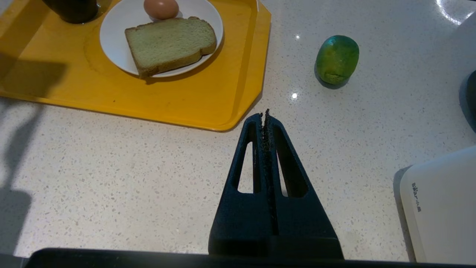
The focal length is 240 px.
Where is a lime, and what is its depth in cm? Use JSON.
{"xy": [337, 58], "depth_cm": 33.3}
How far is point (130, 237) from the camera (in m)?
0.273
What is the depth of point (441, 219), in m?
0.238
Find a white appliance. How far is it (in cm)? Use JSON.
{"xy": [443, 209], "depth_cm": 23.7}
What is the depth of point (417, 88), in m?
0.387
